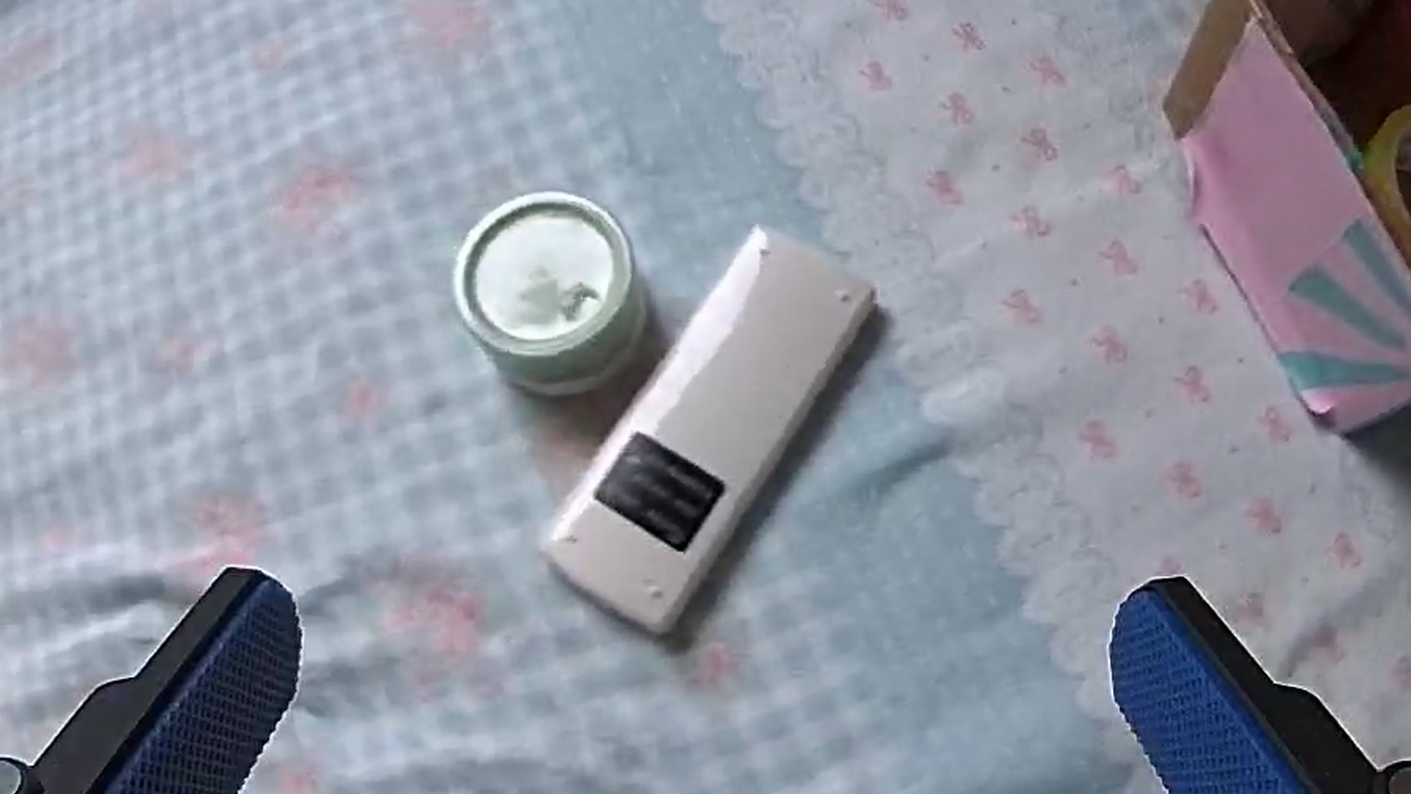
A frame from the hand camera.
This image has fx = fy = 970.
Would a gripper nudging the cardboard box located at <1359, 326> straight to the image's vertical midline push it right or left?
A) right
B) left
B

After exchanging the two side halves of this picture, would the right half contain the part of the cardboard box located at <1359, 326>?
A) no
B) yes
A

